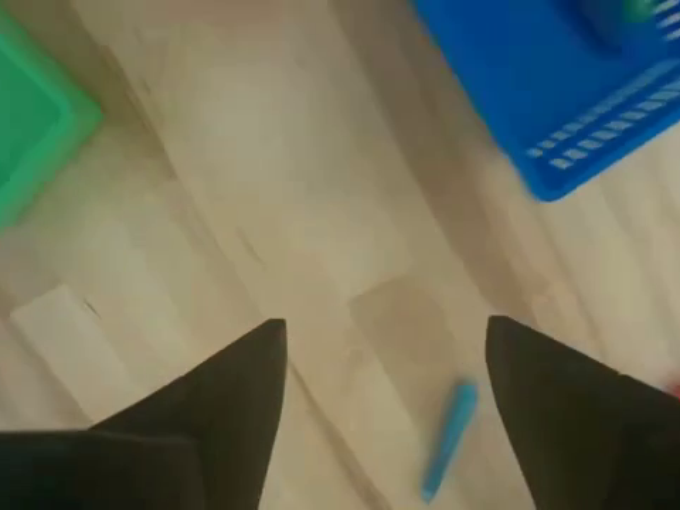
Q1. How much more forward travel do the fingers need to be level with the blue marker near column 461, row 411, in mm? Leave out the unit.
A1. 134

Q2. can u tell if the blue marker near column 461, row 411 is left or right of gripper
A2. right

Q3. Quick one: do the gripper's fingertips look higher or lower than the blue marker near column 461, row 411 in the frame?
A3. higher

